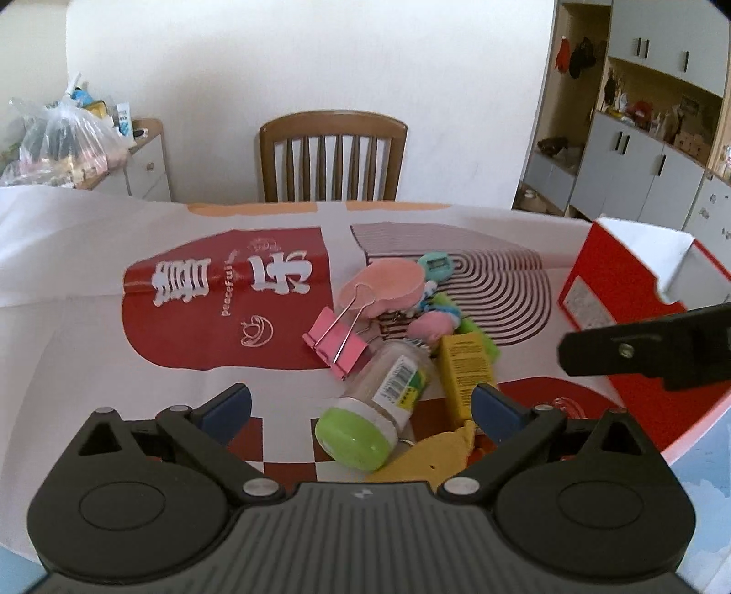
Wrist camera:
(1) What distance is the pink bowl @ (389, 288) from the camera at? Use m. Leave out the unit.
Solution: 0.284
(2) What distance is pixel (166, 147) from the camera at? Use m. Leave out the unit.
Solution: 0.872
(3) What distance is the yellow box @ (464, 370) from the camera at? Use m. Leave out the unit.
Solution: 0.222
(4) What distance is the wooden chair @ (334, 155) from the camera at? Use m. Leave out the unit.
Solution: 1.013
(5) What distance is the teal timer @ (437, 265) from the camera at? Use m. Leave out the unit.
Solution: 0.329
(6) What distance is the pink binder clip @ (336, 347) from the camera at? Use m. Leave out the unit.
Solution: 0.252
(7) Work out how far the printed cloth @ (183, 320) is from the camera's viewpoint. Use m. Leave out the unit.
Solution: 0.271
